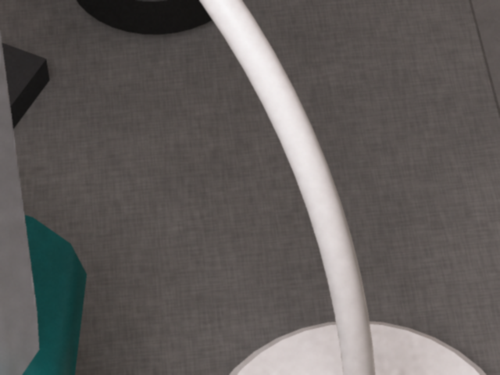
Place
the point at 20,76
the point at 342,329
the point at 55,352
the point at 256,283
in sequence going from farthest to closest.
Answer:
the point at 20,76, the point at 256,283, the point at 342,329, the point at 55,352

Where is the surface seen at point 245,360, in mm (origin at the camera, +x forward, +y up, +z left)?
(813, -83, 2)

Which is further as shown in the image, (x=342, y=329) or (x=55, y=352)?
(x=342, y=329)

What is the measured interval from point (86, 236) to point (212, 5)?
266 millimetres

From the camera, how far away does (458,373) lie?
80.3 centimetres

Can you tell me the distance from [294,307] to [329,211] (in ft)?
0.637

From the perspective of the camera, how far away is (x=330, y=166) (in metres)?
0.904

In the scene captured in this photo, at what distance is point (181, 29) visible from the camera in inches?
37.78

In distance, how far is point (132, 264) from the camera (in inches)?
34.11

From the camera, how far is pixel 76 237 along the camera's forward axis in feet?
2.878

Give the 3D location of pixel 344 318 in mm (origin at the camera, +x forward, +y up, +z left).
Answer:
(695, -54, -39)

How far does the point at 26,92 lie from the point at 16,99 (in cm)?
1.2

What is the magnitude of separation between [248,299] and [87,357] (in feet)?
0.282

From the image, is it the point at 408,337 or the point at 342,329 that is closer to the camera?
the point at 342,329

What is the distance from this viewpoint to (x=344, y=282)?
682 millimetres

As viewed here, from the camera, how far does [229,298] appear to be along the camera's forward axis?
0.853 meters

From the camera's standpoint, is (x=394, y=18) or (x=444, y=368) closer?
(x=444, y=368)

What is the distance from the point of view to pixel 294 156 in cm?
65.1

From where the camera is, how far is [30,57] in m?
0.932

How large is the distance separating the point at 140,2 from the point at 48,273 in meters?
0.306

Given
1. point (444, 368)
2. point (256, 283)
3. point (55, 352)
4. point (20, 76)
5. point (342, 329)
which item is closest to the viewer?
point (55, 352)

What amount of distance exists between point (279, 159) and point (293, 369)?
5.67 inches

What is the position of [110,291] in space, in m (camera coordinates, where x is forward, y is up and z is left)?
(0.856, -0.052, 0.071)
